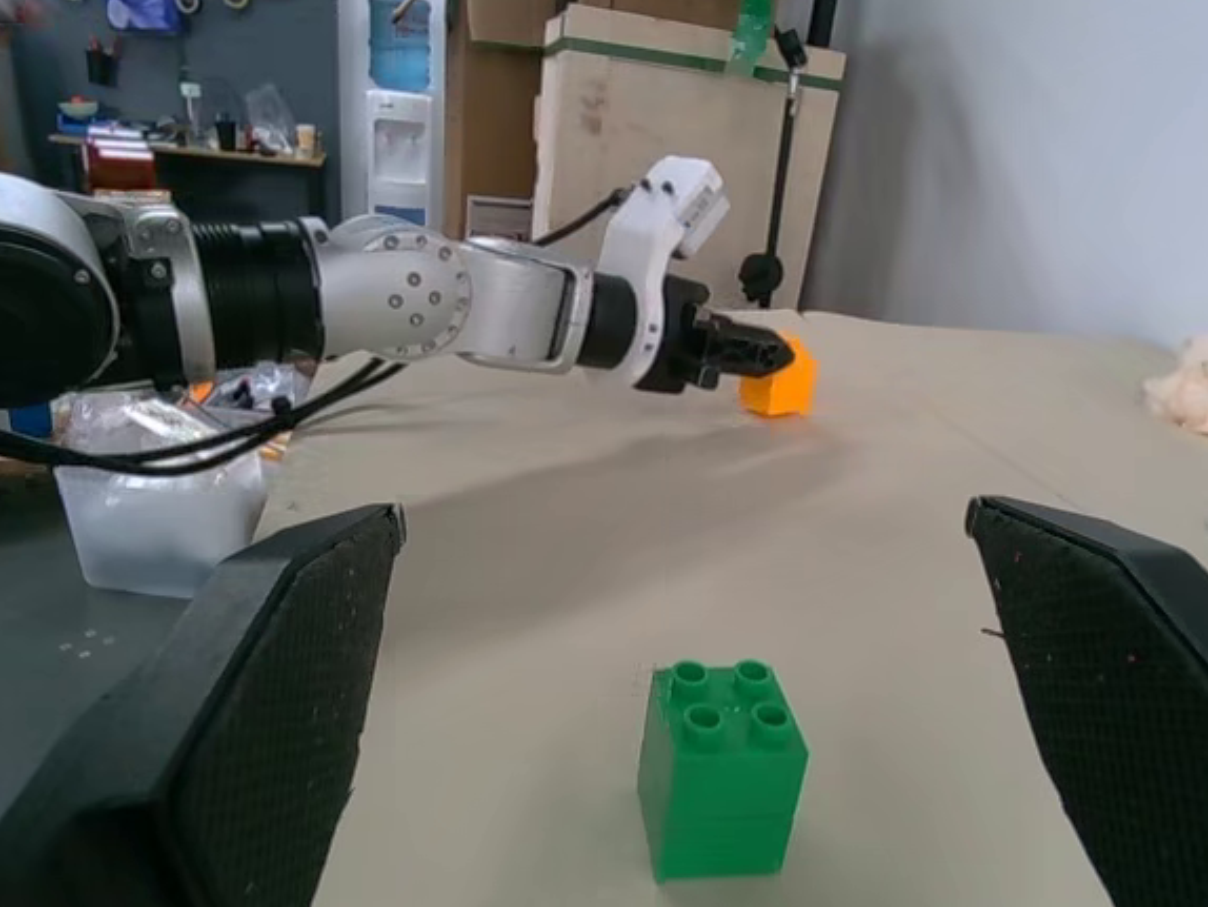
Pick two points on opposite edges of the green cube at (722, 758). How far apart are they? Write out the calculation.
True size ~ 4.9 cm
Endpoints: (722, 666), (722, 876)
Size in the image = 876 - 666 = 210 px
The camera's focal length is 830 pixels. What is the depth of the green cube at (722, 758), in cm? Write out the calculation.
Depth = focal length * true size / size in the image = 830 * 4.9 / 210 = 19.4 cm
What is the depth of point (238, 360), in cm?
31.1
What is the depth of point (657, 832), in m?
0.194
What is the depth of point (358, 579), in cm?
8.8
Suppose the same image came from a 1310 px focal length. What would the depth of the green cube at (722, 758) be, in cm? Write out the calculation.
Depth = focal length * true size / size in the image = 1310 * 4.9 / 210 = 30.6 cm
